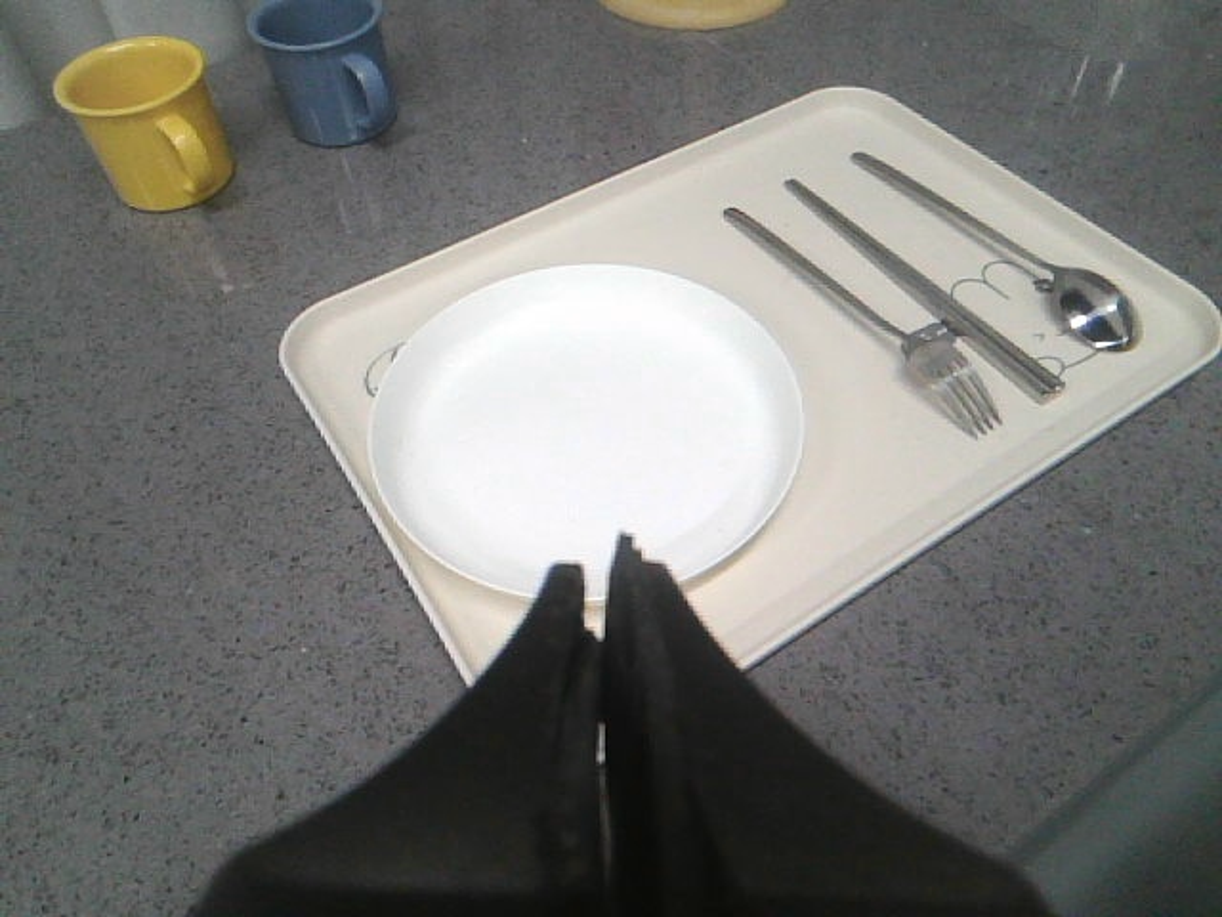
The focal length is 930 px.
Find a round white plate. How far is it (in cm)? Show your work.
Pixel: (579, 405)
Endpoints: (373, 419), (800, 442)
Size in the image = √((800 − 373)² + (442 − 419)²) = 428 px
Physical size ≈ 18.1 cm
Depth = focal length × physical size / size in the image = 930 × 18.1 / 428 = 39.3 cm
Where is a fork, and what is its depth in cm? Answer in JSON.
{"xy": [940, 367], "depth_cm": 41.1}
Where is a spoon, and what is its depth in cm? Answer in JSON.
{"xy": [1093, 304], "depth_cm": 44.0}
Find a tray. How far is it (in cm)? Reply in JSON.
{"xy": [892, 478], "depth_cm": 39.1}
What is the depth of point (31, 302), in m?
0.49
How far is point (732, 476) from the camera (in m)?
0.39
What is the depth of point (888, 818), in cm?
6.6
